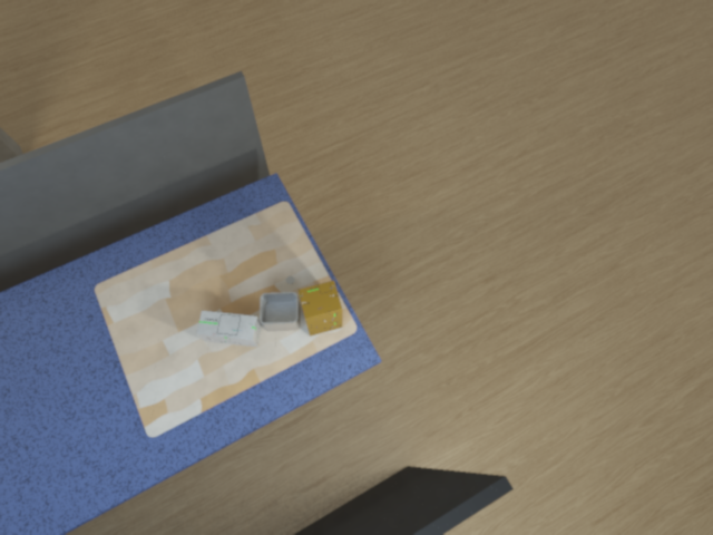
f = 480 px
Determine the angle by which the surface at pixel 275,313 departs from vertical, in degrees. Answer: 90
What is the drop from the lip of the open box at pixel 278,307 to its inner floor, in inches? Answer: 2.5
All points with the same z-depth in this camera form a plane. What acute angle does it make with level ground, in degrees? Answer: 22
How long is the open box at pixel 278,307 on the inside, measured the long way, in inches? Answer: 3.2
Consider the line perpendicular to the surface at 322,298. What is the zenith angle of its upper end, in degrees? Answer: 0
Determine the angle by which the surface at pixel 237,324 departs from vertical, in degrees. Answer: 90
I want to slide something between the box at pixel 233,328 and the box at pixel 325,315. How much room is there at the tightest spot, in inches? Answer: 4.2
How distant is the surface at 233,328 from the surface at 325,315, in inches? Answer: 8.7
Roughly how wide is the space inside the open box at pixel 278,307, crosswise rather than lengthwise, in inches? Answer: 2.7
